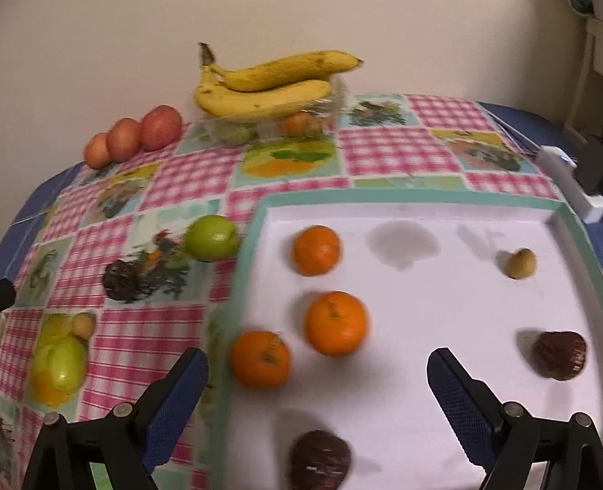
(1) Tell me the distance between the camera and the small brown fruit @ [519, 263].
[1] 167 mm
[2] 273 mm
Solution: 1
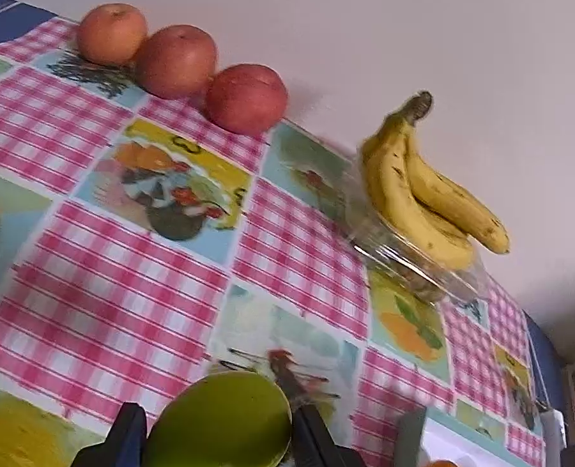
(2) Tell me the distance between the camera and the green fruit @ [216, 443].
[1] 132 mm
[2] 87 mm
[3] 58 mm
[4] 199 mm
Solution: 2
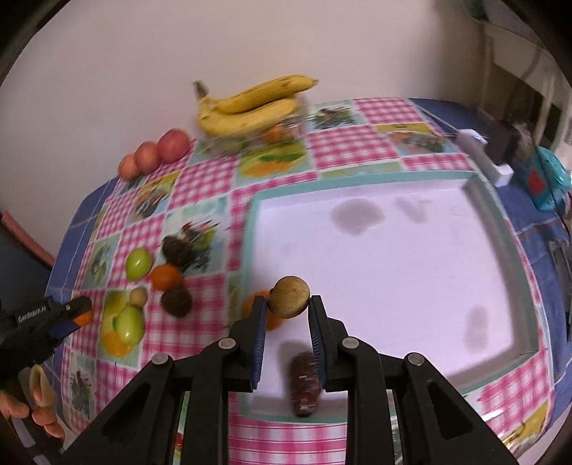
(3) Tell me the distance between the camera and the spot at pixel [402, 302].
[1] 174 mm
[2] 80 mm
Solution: 1
